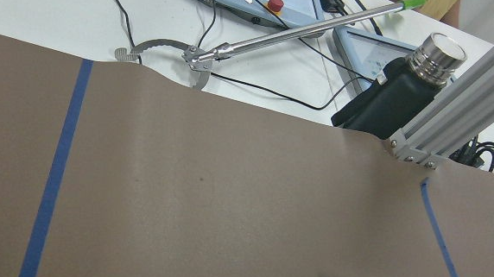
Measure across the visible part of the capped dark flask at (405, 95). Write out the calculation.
Physical span ≈ 6.5 cm
Edges: (382, 70), (420, 110)
Span in pixels = √((420 - 382)² + (110 - 70)²) = 55 px
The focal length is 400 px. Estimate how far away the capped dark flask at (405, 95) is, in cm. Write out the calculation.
Depth = focal length · physical span / span in pixels = 400 · 6.5 / 55 = 47.3 cm
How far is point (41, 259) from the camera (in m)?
0.274
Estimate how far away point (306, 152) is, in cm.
43.9
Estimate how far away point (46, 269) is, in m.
0.271
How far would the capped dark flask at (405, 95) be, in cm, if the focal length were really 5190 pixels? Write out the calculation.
Depth = focal length · physical span / span in pixels = 5190 · 6.5 / 55 = 613.4 cm
